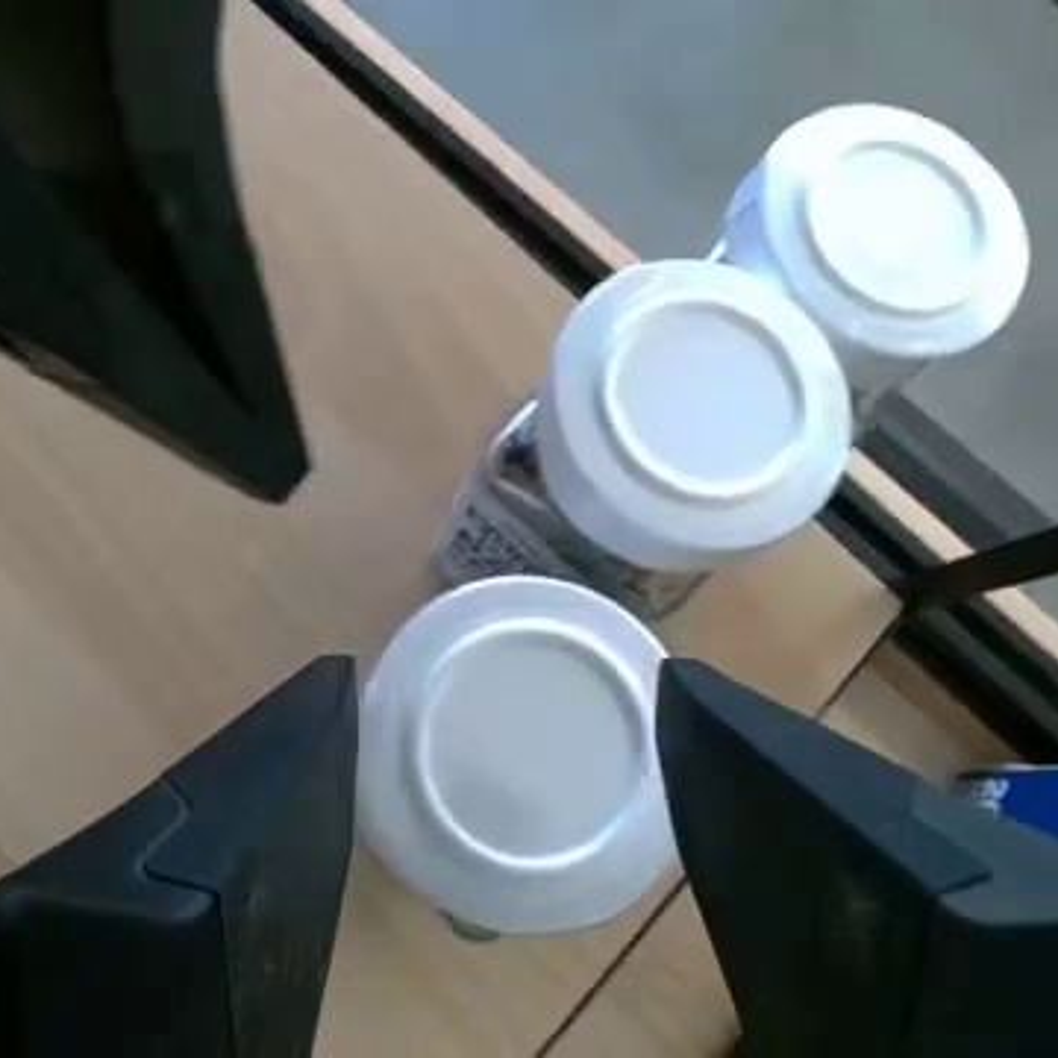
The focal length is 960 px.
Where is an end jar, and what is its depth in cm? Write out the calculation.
Location: (515, 745)
Edges: (502, 577), (522, 935)
Size in pixels = √((522 − 502)² + (935 − 577)²) = 359 px
Physical size ≈ 4.5 cm
Distance from the camera = focal length × physical size / size in pixels = 960 × 4.5 / 359 = 12.0 cm
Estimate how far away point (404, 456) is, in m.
0.24
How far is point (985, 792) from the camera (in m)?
0.26
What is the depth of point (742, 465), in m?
0.14
